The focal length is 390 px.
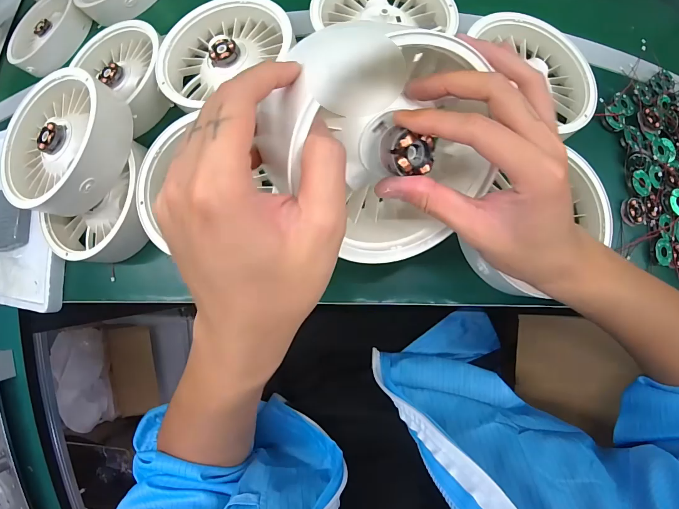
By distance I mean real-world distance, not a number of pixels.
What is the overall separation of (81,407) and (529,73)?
1.04 m

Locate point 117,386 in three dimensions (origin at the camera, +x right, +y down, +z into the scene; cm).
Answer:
(-61.7, 34.5, 88.5)

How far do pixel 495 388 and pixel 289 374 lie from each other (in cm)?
28.9

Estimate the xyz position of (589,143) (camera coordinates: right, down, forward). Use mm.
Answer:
(276, -134, 350)

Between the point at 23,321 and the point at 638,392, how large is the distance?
0.72 meters

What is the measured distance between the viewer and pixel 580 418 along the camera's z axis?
0.34m

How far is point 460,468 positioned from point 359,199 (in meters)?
0.18

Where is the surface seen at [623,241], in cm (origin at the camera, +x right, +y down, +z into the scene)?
(31.7, -2.8, 34.4)

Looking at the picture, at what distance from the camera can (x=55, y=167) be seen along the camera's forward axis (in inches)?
11.44

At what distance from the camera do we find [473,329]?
0.47 metres

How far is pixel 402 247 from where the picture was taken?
0.794 ft

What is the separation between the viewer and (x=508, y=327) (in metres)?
0.51

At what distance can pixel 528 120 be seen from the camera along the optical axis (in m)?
0.17

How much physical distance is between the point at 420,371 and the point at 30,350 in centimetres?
51.7

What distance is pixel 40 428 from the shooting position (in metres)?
0.38

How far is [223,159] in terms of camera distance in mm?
139

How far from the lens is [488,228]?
0.20 meters
